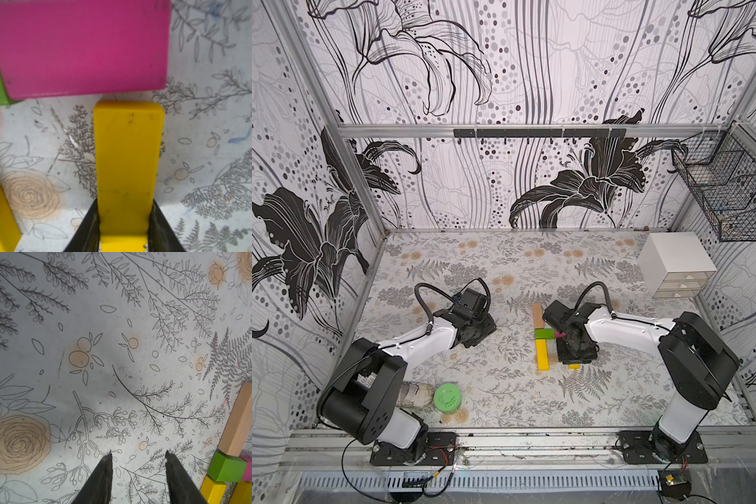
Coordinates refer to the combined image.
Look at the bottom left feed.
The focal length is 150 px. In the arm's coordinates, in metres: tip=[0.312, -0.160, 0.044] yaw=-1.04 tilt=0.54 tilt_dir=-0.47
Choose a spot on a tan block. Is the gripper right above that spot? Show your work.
Tan block: pixel (241, 420)
Going straight down, the gripper lands at: (119, 435)
Offset right in the picture ≈ 0.153 m
Offset up in the picture ≈ -0.014 m (measured parallel to the ground, though from here the point appears above the landing spot)
Picture right, in the arm's axes = (cos(yaw), sin(yaw)) = (cos(-1.04), sin(-1.04)) = (0.506, -0.862)
Picture up, in the arm's axes = (-sin(yaw), cos(yaw)) = (0.862, 0.506)
Move = offset right × picture right + offset up × picture up = 0.153 × (0.506, -0.862) + (-0.014) × (0.862, 0.506) = (0.065, -0.139) m
Target = tip + move = (0.312, -0.160) + (0.065, -0.139) = (0.377, -0.299) m
Length of the move = √(0.065² + (-0.139)²) = 0.153 m
Lined up (within 0.02 m)? 0.153 ≥ 0.02, so no
